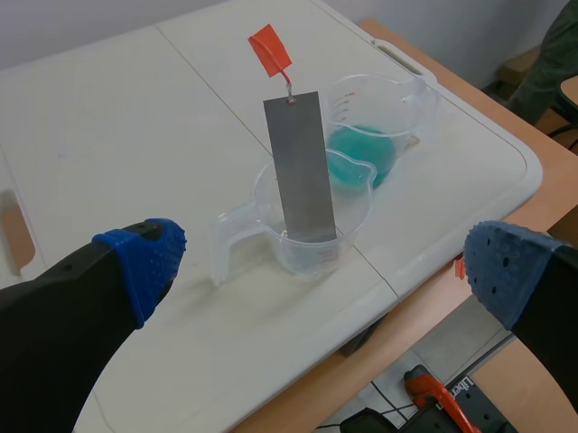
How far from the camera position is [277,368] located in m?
0.306

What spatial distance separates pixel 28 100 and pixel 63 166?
177 mm

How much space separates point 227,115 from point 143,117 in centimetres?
12.2

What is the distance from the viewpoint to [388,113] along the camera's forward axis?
21.58 inches

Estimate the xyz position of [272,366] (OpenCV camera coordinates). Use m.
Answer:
(-0.017, 0.124, 0.307)

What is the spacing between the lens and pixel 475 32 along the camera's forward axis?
4.268 ft

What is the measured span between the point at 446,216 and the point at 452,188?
0.052m

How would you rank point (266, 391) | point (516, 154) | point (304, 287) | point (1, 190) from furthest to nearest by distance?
1. point (516, 154)
2. point (1, 190)
3. point (304, 287)
4. point (266, 391)

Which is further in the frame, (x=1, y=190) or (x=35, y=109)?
(x=35, y=109)

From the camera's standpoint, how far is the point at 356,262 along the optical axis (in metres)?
0.378

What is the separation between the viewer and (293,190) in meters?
0.321

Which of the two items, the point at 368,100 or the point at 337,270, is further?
the point at 368,100

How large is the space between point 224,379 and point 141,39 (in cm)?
63.7

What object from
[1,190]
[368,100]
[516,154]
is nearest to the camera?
[1,190]

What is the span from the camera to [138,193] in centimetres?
42.5

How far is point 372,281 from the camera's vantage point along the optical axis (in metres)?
0.364

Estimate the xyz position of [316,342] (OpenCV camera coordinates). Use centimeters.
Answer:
(2.2, 10.8, 32.3)

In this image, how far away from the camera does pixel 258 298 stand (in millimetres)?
347

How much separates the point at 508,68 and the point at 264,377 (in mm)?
1905

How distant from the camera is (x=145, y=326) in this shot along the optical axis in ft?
1.063

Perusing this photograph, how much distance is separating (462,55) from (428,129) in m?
1.071

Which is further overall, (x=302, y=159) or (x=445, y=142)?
(x=445, y=142)

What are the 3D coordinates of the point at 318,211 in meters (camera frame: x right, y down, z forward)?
(0.025, -0.011, 0.335)
